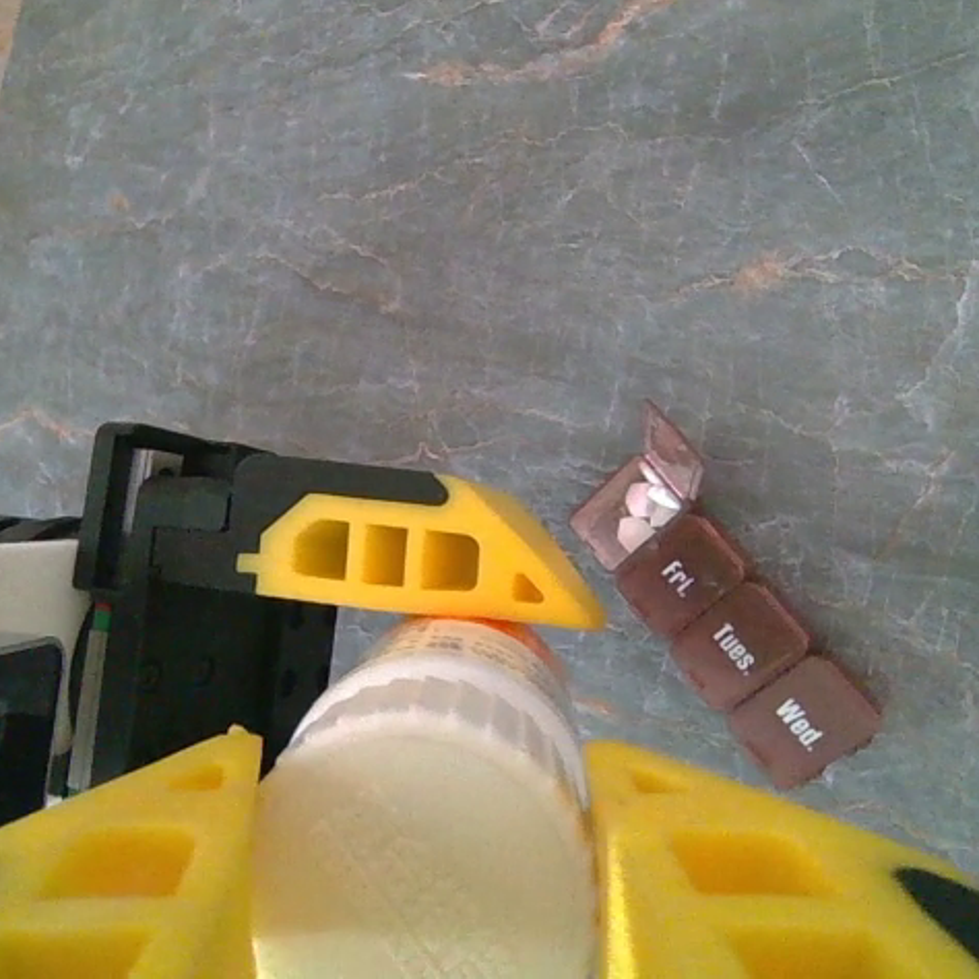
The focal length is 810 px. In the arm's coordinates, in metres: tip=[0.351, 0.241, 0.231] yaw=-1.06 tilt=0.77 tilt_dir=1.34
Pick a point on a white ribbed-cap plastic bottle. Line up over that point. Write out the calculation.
White ribbed-cap plastic bottle: at (422, 845)
Spot straight below the gripper: (437, 780)
Offset right in the image ≈ 0.008 m
Offset up in the image ≈ -0.001 m
Image right, in the arm's axes = (cos(yaw), sin(yaw)) = (cos(-1.06), sin(-1.06)) = (0.489, -0.872)
Image up, in the arm's axes = (-sin(yaw), cos(yaw)) = (0.872, 0.489)
Move = offset right * image right + offset up * image up = 0.008 * (0.489, -0.872) + (-0.001) * (0.872, 0.489) = (0.003, -0.007) m
Target = tip + move = (0.351, 0.241) + (0.003, -0.007) = (0.354, 0.234) m
Distance to move = sqrt(0.003^2 + (-0.007)^2) = 0.008 m
Lined up before the move (within 0.02 m)? 0.008 < 0.02, so yes
